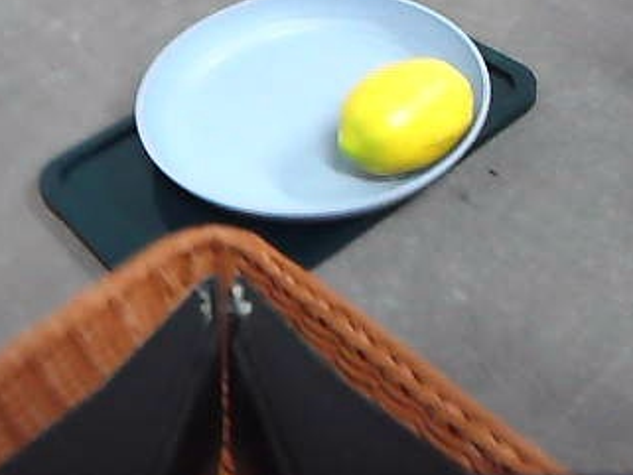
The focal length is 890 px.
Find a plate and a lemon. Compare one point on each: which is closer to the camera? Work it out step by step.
Plate: at (237, 105), depth ≈ 55.7 cm
Lemon: at (409, 111), depth ≈ 45.8 cm
Depths: 45.8 < 55.7
Closer to the camera: lemon
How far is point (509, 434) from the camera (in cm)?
30.7
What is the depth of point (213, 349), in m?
0.110
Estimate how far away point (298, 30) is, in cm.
60.3
